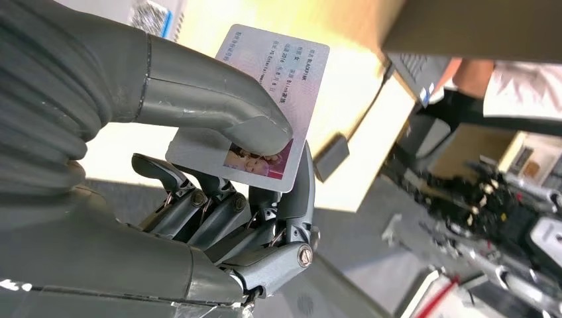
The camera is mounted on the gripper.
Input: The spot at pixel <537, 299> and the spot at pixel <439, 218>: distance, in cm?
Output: Roughly 61.4 centimetres
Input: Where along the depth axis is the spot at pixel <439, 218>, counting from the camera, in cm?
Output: Roughly 191.8 centimetres
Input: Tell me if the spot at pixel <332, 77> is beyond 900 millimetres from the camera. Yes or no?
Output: No
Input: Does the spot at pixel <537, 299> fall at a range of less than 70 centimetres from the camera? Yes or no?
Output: No
